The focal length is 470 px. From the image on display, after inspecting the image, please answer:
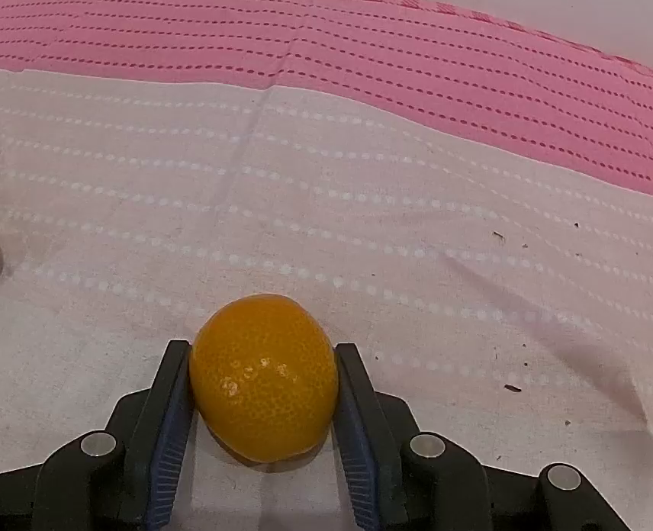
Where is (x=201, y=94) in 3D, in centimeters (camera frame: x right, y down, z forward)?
(-5.6, -7.8, 20.1)

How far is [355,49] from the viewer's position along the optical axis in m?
0.240

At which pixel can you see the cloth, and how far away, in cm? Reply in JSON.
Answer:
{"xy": [410, 214], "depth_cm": 17.1}

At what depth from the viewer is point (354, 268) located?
0.153 meters

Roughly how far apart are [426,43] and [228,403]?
0.777 feet

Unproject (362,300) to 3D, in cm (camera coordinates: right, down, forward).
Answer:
(1.1, 1.1, 14.7)

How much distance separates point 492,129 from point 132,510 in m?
0.214

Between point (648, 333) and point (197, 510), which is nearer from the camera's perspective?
point (197, 510)

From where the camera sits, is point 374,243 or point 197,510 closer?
point 197,510

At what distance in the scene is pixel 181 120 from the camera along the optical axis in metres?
0.188

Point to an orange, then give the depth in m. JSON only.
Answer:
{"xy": [265, 382], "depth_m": 0.100}

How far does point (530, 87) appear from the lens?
24.2 cm

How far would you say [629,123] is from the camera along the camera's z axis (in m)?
0.239

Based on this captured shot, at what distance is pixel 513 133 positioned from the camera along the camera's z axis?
8.40 inches

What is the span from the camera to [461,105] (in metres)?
0.221

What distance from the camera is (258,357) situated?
102mm

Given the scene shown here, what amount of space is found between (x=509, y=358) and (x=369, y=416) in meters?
0.068

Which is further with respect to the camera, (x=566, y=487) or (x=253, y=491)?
(x=253, y=491)

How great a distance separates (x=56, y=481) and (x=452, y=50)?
0.912 feet
